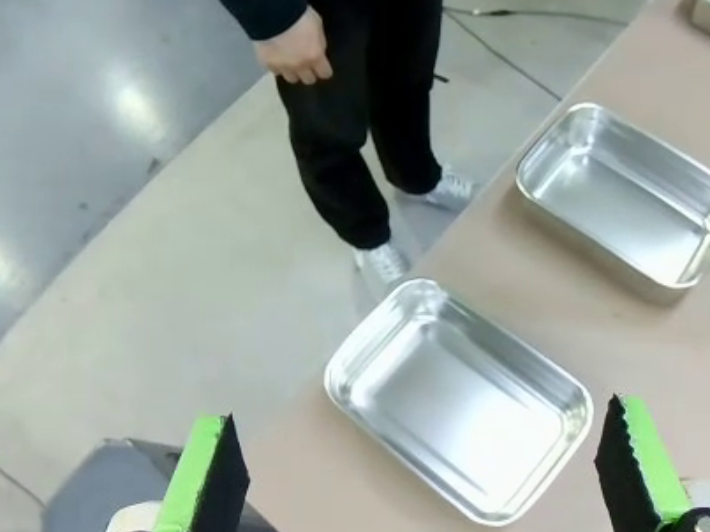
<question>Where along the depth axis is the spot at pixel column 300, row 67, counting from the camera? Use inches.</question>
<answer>Looks like 32.2 in.</answer>
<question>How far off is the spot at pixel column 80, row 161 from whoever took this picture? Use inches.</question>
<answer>Roughly 76.4 in from the viewpoint.</answer>
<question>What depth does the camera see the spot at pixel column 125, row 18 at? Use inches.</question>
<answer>It's about 88.3 in away.</answer>
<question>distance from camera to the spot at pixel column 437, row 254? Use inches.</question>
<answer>22.6 in.</answer>
